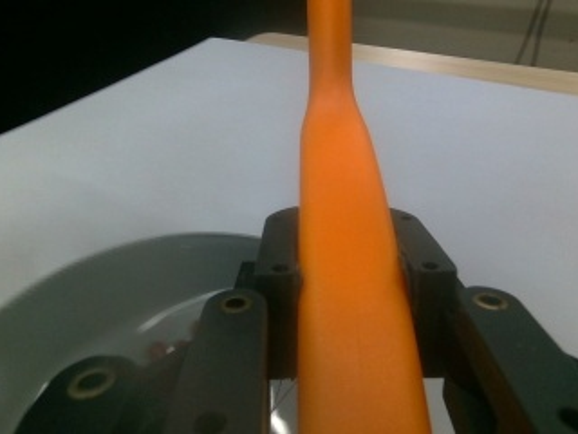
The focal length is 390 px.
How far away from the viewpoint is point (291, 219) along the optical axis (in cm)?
11.2

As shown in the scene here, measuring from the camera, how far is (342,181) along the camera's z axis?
0.107 m

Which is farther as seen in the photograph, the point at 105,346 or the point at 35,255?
the point at 35,255

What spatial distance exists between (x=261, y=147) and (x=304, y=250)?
0.756 feet

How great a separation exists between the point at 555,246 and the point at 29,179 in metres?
0.369

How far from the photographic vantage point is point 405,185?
0.828 feet

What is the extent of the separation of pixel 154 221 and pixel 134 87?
0.247m

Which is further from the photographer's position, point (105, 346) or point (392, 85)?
point (392, 85)

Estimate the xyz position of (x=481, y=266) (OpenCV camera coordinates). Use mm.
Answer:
(98, 25, 196)

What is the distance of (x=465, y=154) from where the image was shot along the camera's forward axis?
0.268 metres

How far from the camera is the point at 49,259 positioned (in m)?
0.244

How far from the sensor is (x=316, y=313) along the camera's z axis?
78mm

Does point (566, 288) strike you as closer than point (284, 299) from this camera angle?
No

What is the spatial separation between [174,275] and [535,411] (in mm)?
178

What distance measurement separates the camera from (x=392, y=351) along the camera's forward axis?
71 millimetres

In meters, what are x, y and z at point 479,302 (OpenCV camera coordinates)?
(0.034, 0.015, 0.069)

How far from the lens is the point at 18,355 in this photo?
173mm

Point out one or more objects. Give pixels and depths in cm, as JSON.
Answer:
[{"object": "pan", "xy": [100, 272], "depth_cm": 19.0}, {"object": "spatula", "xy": [345, 225], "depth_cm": 9.2}]
